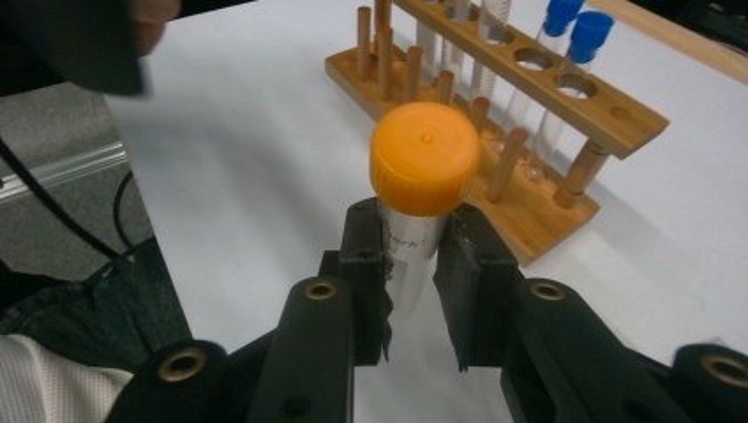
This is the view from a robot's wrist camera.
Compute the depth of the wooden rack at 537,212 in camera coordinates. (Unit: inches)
9.6 in
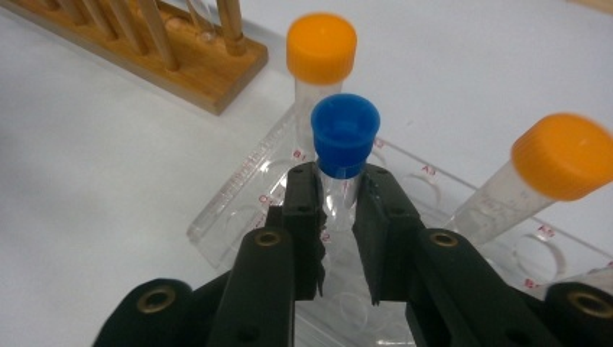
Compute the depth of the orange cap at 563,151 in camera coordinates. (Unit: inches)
3.0 in
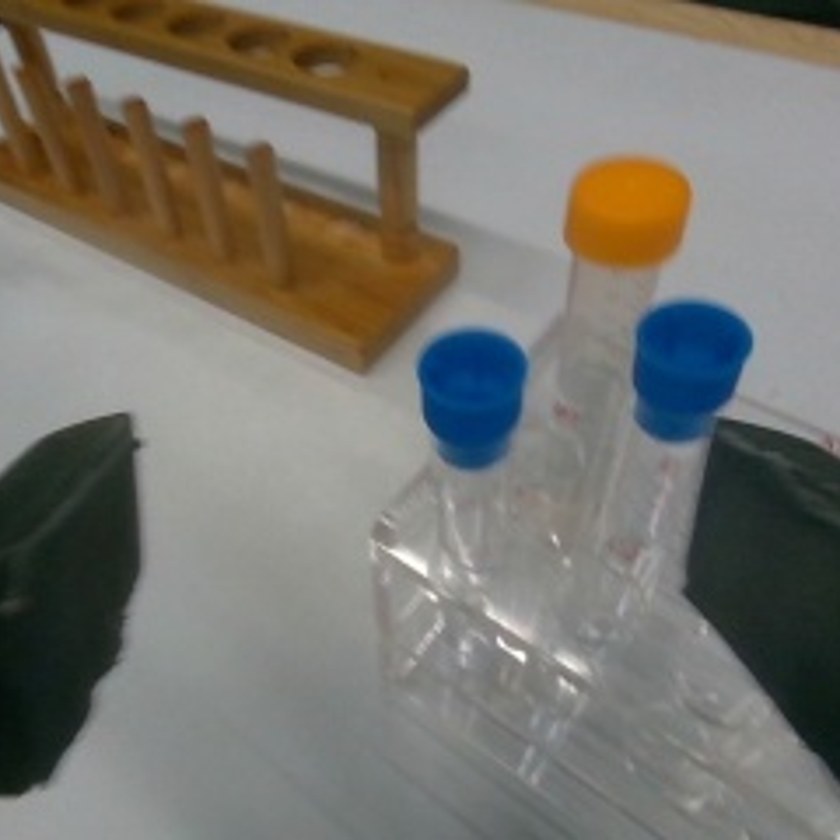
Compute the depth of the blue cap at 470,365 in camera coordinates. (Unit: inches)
4.6 in
